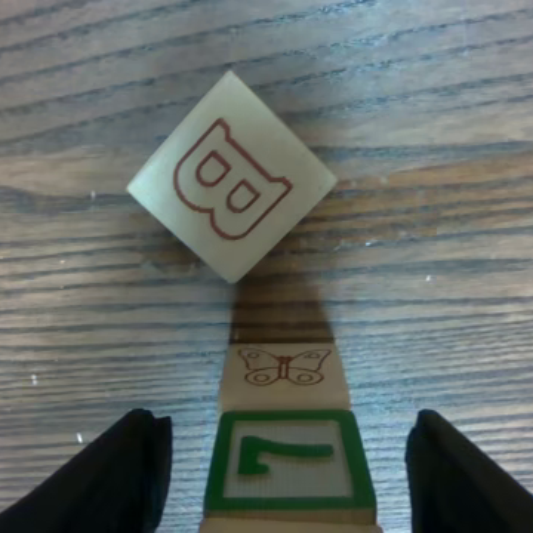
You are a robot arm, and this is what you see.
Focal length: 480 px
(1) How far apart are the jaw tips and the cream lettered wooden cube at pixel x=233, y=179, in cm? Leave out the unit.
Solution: 5.1
